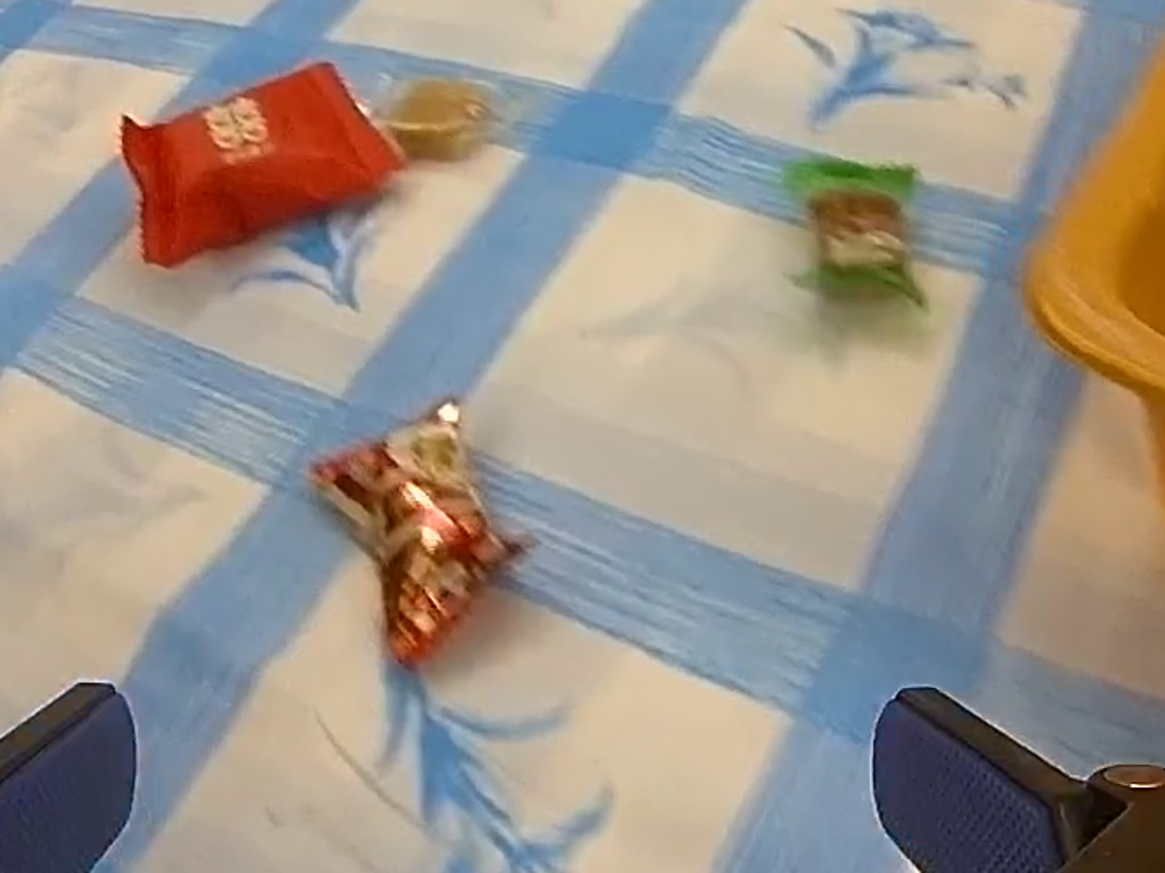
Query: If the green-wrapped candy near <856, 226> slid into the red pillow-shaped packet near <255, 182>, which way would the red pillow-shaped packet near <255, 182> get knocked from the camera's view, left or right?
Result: left
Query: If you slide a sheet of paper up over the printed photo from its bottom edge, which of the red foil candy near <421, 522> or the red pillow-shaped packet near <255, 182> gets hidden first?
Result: the red foil candy
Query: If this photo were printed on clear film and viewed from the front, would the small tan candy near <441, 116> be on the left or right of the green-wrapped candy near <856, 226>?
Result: left
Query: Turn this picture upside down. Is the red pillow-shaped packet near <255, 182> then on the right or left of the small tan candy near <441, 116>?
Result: right
